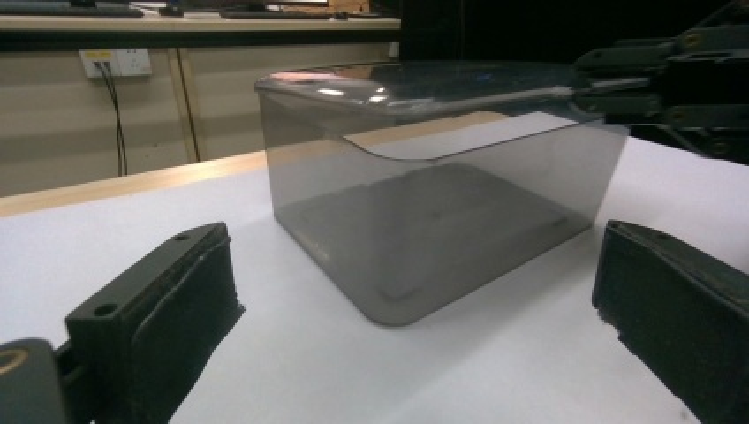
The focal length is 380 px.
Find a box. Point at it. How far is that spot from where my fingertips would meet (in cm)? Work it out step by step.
Where the fingertips would meet: at (407, 237), depth: about 11.4 cm
Box: at (440, 163), depth: about 16.5 cm
Forward = object depth - fingertip depth = 16.5 - 11.4 = 5.1 cm
Right of the fingertips: about 1.9 cm
Down from the fingertips: about -2.9 cm
Distance = sqrt(forward^2 + right^2 + down^2) = sqrt(5.1^2 + 1.9^2 + (-2.9)^2) = 6.2 cm
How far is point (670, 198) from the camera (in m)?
0.369
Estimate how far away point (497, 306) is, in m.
0.227
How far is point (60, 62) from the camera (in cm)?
106.2
